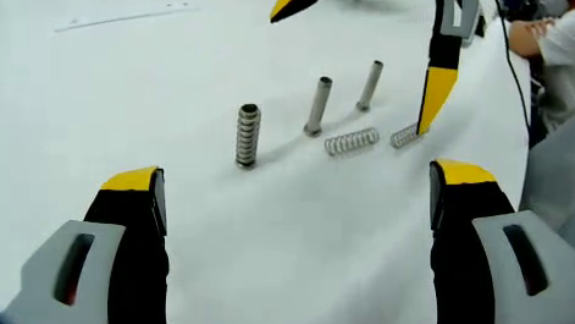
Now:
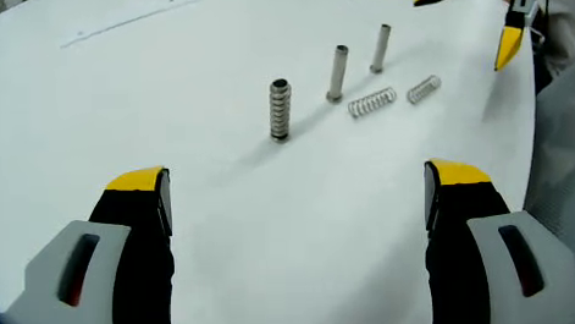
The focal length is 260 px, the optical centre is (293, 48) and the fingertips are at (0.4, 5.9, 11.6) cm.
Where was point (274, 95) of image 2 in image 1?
[242, 120]
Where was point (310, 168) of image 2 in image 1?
[273, 201]
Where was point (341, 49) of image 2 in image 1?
[324, 81]
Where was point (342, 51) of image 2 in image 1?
[325, 84]
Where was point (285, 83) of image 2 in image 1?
[255, 109]
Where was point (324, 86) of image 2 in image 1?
[303, 117]
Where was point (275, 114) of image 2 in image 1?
[242, 139]
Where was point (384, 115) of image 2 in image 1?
[363, 157]
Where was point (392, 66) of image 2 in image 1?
[379, 106]
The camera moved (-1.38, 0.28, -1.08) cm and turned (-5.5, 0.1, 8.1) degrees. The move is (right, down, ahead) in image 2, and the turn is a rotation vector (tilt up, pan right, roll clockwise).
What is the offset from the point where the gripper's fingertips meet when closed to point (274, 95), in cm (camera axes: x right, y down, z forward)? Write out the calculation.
Match in image 1: (242, 120)
Lens distortion: small
Without the rotation = (242, 120) rotated by (5.5, -0.1, -8.1) degrees = (251, 100)
Disparity in x = 251 - 274 = -23 px
Pixels from centre = 251 - 293 = -42 px
Depth = (focal length × move right - pixels from centre × move ahead) / disparity = (260 × (-1.38) - (-42) × (-1.08)) / (-23) = (-358.8 - 45.36) / (-23) = -404.16 / (-23) = 17.6 cm
Right of the camera = (x - centre x) × depth / focal length = (274 - 293) × 17.6 / 260 = -1.3 cm
Down from the camera = (y - centre y) × depth / focal length = (95 - 48) × 17.6 / 260 = 3.2 cm
Offset = (right, down, depth) - fingertips = (-1.3, 3.2, 17.6) - (0.4, 5.9, 11.6) = (-1.7, -2.7, 6.0) cm
Between the fingers? no
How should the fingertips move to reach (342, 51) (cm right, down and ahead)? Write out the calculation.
Match in image 1: (325, 84)
Lens distortion: small
Without the rotation = (325, 84) rotated by (5.5, -0.1, -8.1) degrees = (327, 54)
Disparity in x = 327 - 342 = -15 px
Pixels from centre = 327 - 293 = 34 px
Depth = (focal length × move right - pixels from centre × move ahead) / disparity = (260 × (-1.38) - 34 × (-1.08)) / (-15) = (-358.8 - (-36.72)) / (-15) = -322.08 / (-15) = 21.5 cm
Right of the camera = (x - centre x) × depth / focal length = (342 - 293) × 21.5 / 260 = 4.1 cm
Down from the camera = (y - centre y) × depth / focal length = (51 - 48) × 21.5 / 260 = 0.2 cm
Offset = (right, down, depth) - fingertips = (4.1, 0.2, 21.5) - (0.4, 5.9, 11.6) = (3.7, -5.7, 9.9) cm
Between the fingers? no
